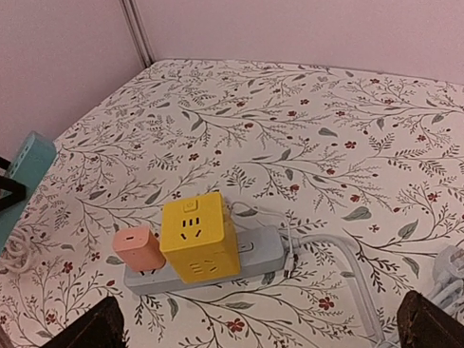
1. If the grey power strip at column 260, row 246 is struck on the side facing away from the teal power strip at column 37, row 154, which way does it get knocked from the camera's view, right or left?
A. right B. left
B
2. Going sideways from the left border of the picture to the grey power strip at column 260, row 246, would the path cross the teal power strip at column 37, row 154's horizontal position?
A. no B. yes
B
3. If the photo were read like a map with north at the top, which of the teal power strip at column 37, row 154 or the grey power strip at column 260, row 246 would be further south?
A. the teal power strip B. the grey power strip
B
